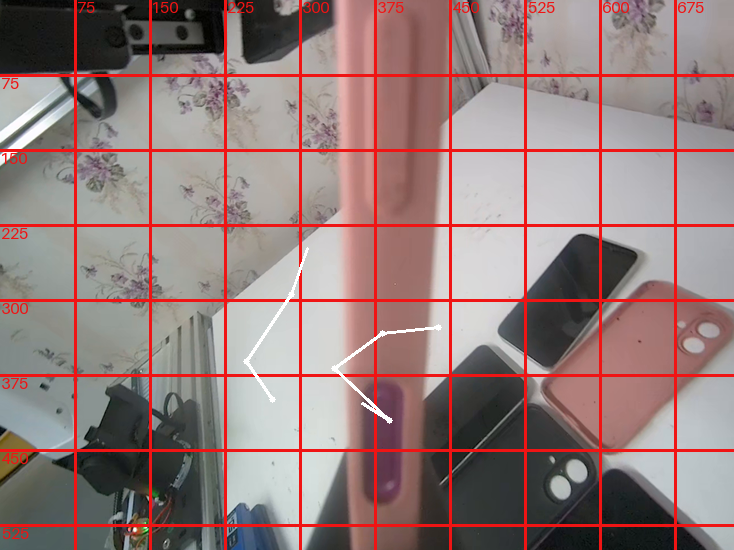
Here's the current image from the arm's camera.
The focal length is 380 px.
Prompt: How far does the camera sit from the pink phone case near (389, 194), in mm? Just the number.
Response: 44

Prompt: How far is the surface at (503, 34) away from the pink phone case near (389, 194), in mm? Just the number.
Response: 793

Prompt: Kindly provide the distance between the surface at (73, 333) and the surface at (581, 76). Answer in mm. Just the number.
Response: 971

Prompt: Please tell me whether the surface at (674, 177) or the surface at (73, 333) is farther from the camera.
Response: surface at (73, 333)

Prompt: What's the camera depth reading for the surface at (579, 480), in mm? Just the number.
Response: 303

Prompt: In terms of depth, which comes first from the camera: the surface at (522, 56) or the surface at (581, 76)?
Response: surface at (581, 76)

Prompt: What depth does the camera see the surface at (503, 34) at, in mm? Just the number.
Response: 675

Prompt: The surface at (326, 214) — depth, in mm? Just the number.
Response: 812

